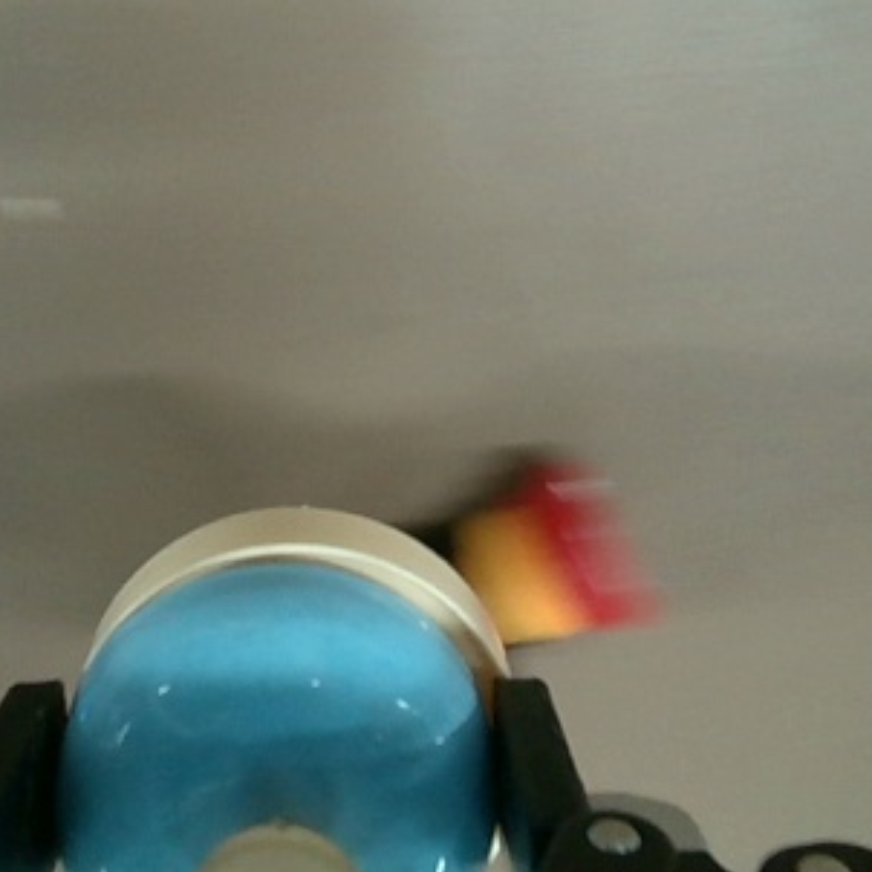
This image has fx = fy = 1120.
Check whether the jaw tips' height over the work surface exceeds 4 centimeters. yes
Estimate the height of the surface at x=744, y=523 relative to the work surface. ~0.0 centimeters
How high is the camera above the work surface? ~23.5 centimeters
